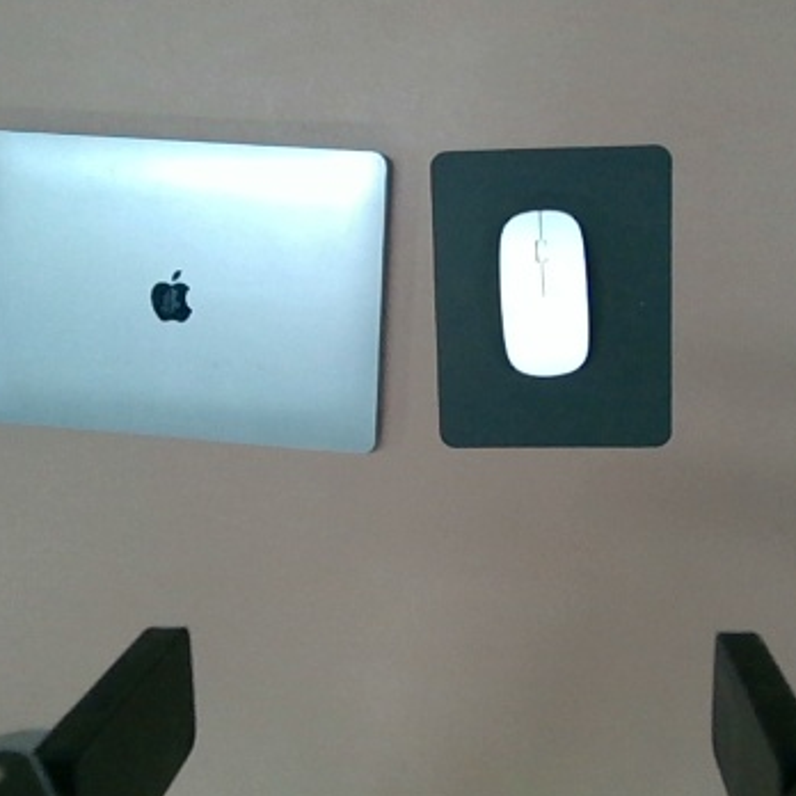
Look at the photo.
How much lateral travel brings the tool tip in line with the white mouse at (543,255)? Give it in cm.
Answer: Approximately 3.3 cm right.
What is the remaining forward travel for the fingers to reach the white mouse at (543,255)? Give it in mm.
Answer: About 438 mm along the axis.
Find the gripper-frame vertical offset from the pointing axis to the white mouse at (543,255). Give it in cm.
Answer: It's 8.3 cm up.
